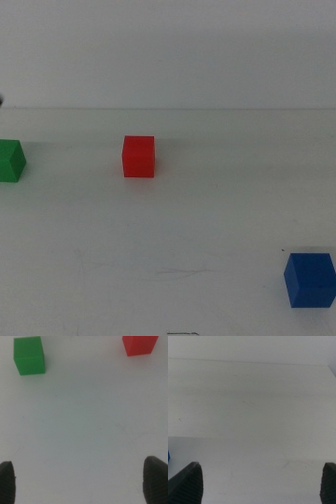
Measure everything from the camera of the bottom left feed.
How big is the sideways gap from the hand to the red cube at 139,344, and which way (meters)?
right by 0.124 meters
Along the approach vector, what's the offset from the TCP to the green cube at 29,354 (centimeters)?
30.5 centimeters
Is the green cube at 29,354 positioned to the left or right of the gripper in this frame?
left
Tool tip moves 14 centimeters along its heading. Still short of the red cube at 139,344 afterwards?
yes
